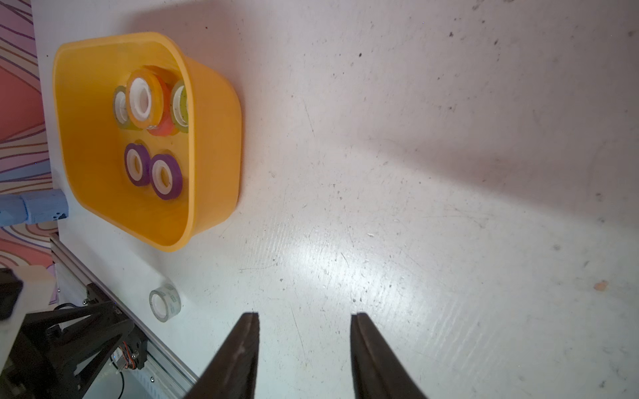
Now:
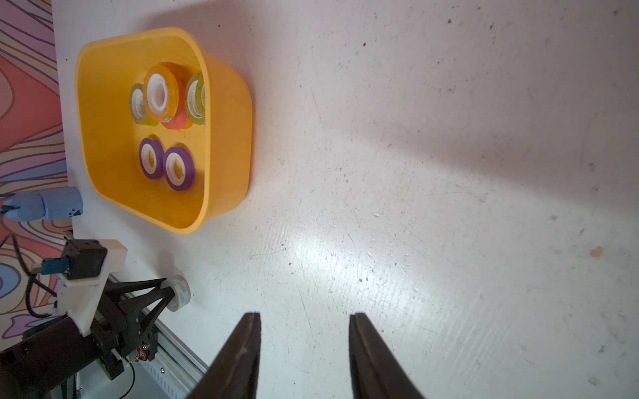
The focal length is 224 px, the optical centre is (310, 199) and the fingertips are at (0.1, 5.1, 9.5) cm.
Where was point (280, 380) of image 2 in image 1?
[271, 395]
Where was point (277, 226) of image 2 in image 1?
[268, 240]
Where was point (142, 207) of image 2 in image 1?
[126, 220]
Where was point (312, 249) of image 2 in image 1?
[304, 266]
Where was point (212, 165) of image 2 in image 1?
[197, 178]
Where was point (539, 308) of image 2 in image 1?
[539, 339]
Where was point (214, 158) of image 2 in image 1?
[198, 171]
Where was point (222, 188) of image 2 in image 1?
[209, 202]
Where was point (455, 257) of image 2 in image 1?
[452, 282]
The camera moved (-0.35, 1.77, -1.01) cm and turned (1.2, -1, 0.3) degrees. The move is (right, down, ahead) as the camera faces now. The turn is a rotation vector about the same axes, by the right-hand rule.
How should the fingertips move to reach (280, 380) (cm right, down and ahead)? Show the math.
Match in image 1: (271, 395)
Lens distortion: small
Corrected for the turn = (271, 395) rotated by (-1.2, 1, -0.3) degrees = (275, 403)
Shift in y = 403 − 380 = 23 px
Pixels from centre = 403 − 199 = 204 px
Depth = (focal length × move down − pixels from centre × move ahead) / shift = (224 × 1.77 − 204 × (-1.01)) / 23 = (396.48 − (-206.04)) / 23 = 602.52 / 23 = 26.2 cm
Right of the camera ≈ -3.6 cm
Down from the camera ≈ 19.8 cm
Offset = (right, down, depth) − fingertips = (-3.6, 19.8, 26.2) − (0.1, 5.1, 9.5) = (-3.7, 14.7, 16.7) cm
If I closed now, would that point be between the fingertips? no
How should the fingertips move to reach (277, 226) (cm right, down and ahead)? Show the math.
Match in image 1: (268, 240)
Lens distortion: small
Corrected for the turn = (268, 240) rotated by (-1.2, 1, -0.3) degrees = (272, 245)
Shift in y = 245 − 226 = 19 px
Pixels from centre = 245 − 199 = 46 px
Depth = (focal length × move down − pixels from centre × move ahead) / shift = (224 × 1.77 − 46 × (-1.01)) / 19 = (396.48 − (-46.46)) / 19 = 442.94 / 19 = 23.3 cm
Right of the camera ≈ -3.5 cm
Down from the camera ≈ 2.6 cm
Offset = (right, down, depth) − fingertips = (-3.5, 2.6, 23.3) − (0.1, 5.1, 9.5) = (-3.6, -2.5, 13.8) cm
If I closed now, would that point be between the fingertips? no
